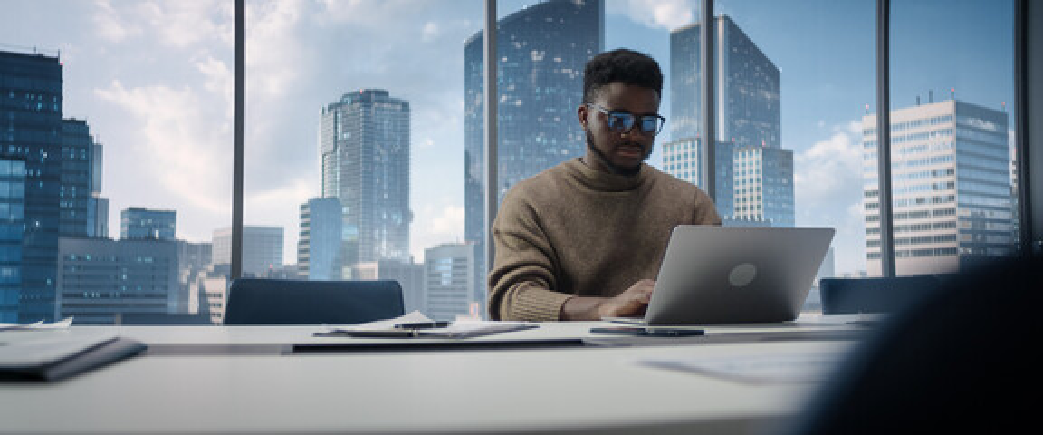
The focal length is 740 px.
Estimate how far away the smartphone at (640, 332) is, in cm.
129.1
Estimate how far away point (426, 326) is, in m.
1.39
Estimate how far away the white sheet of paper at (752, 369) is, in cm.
71.2
